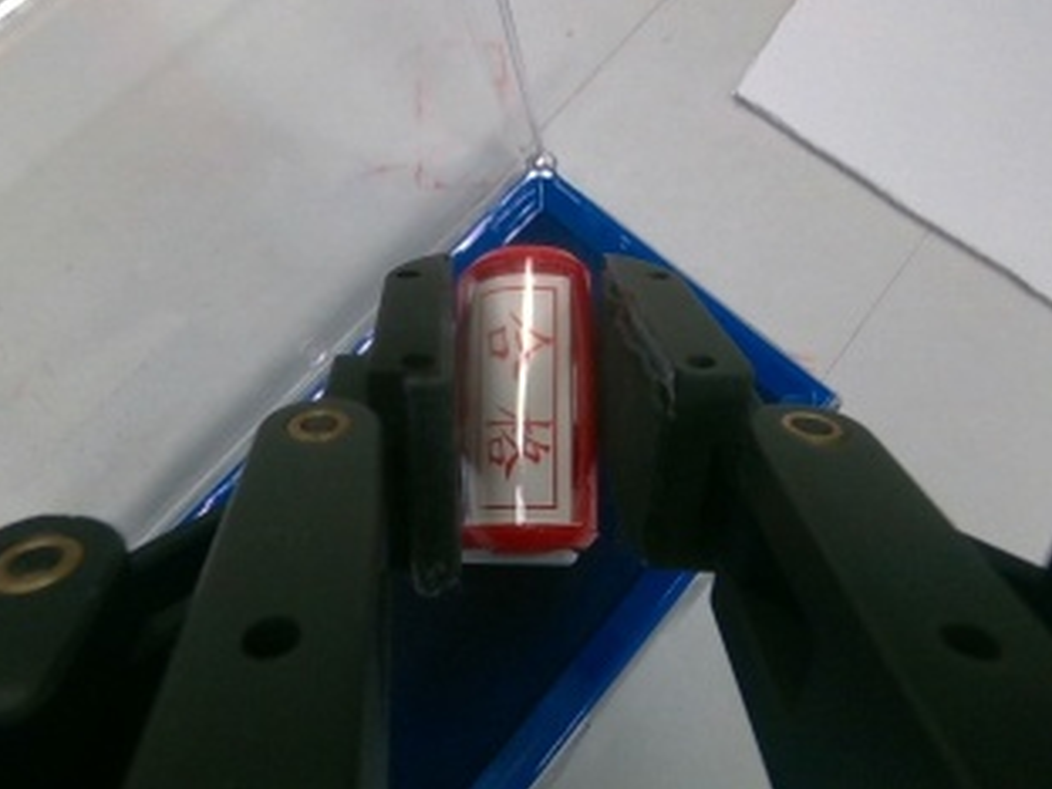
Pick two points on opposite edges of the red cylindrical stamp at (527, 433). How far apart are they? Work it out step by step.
Physical size ~ 4.5 cm
Edge pixels: (524, 247), (530, 550)
Size in pixels = sqrt((530 - 524)**2 + (550 - 247)**2) = 303 px
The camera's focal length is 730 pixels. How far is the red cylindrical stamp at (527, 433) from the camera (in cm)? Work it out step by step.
Distance from the camera = focal length * physical size / size in pixels = 730 * 4.5 / 303 = 10.8 cm
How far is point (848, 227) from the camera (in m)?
0.180
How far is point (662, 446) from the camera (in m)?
0.085
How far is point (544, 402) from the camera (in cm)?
10.4
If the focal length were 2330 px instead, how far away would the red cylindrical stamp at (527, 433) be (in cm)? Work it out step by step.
Distance from the camera = focal length * physical size / size in pixels = 2330 * 4.5 / 303 = 34.6 cm
